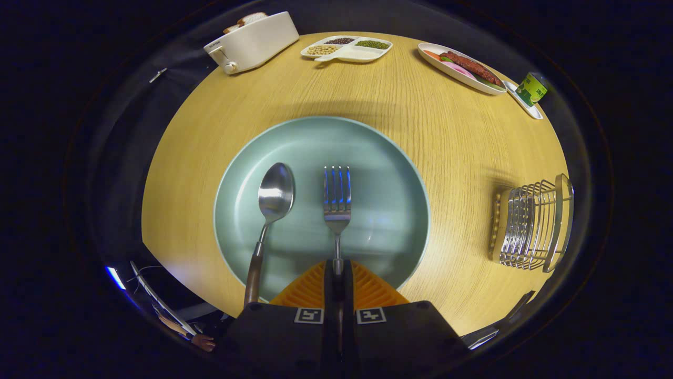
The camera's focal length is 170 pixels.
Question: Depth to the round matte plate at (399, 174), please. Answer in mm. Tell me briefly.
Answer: In camera coordinates, the round matte plate at (399, 174) has a depth of 149 mm.

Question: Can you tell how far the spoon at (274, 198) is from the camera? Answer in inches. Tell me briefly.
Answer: The spoon at (274, 198) lies at roughly 6.3 in from the camera.

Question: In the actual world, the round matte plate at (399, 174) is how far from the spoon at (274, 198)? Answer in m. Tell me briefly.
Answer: distance from the round matte plate at (399, 174) to the spoon at (274, 198) is roughly 0.122 m

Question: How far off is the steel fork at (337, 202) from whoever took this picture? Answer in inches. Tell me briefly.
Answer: Seen from the camera, the steel fork at (337, 202) lies at a depth of 6.1 in.

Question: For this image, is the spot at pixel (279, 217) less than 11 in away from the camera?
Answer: Yes

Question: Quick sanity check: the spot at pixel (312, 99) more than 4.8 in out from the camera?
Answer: Yes

